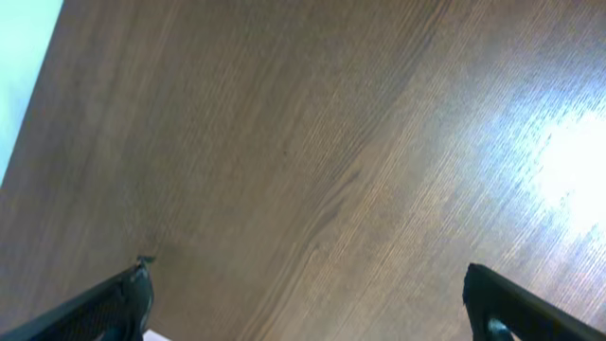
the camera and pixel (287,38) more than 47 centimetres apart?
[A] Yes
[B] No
[B]
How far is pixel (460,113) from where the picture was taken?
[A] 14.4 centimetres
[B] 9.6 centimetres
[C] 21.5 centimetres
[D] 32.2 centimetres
[D]
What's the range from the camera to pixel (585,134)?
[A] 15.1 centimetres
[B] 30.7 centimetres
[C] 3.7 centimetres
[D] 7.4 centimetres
[B]
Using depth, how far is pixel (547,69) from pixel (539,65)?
0.9 centimetres
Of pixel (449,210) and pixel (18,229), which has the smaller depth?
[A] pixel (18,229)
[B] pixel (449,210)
[B]
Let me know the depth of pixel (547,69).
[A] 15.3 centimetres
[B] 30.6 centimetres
[B]
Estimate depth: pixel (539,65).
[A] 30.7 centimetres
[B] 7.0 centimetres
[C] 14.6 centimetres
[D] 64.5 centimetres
[A]
